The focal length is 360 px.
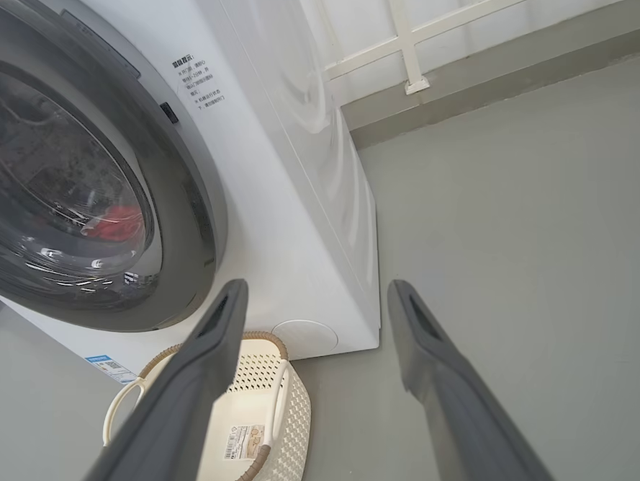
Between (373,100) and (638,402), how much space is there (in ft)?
3.924

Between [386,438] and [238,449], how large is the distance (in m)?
0.257

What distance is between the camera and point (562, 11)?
3.879 feet

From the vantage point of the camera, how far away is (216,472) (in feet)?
1.825

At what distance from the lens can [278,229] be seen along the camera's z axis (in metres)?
0.437

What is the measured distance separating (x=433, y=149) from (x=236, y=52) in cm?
83.5

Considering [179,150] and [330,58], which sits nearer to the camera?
[179,150]

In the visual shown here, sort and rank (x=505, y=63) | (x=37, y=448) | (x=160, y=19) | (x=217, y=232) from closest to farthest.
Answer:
(x=160, y=19), (x=217, y=232), (x=37, y=448), (x=505, y=63)

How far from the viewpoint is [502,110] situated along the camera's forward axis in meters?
1.075

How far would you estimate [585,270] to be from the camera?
577mm

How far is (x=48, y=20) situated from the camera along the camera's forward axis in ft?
0.882

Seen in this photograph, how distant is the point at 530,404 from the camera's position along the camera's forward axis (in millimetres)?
459

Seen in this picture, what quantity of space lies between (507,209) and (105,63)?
74.2cm

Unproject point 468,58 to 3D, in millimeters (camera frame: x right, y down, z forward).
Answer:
(521, -637, 1289)

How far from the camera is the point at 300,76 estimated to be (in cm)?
54.7

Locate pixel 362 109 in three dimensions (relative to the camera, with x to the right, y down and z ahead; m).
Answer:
(0.155, -0.479, 1.336)

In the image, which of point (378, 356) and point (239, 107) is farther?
point (378, 356)

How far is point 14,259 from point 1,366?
1.077 metres

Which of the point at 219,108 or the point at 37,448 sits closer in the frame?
the point at 219,108

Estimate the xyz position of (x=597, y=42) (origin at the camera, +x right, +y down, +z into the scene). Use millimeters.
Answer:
(761, -543, 993)

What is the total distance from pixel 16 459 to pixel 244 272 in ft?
2.886

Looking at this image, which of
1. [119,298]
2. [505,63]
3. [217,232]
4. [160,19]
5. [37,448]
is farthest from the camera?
[505,63]

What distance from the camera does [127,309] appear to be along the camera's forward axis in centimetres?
51.7
